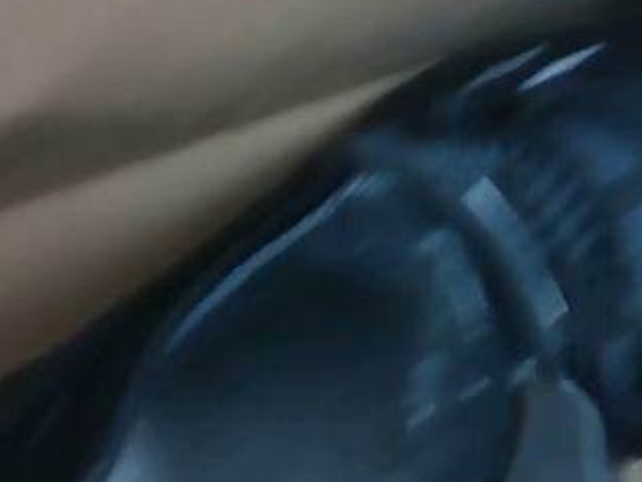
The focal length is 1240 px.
Question: Let me know whether pixel (144,176) is farther from the camera than 70 cm. Answer in JSON.
Answer: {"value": false}

Question: What is the true 3D distance from pixel (307,109) to pixel (166,119) (centimetres)? Answer in JSON.
Answer: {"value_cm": 4.7}

Question: How far do you reckon pixel (272,94) is from pixel (144,176) (centimetres)? Answer in JSON.
Answer: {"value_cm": 4.1}

Question: Compare the depth of pixel (15,35) and pixel (272,94). Which is farther? Answer in JSON.
Answer: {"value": "pixel (272,94)"}

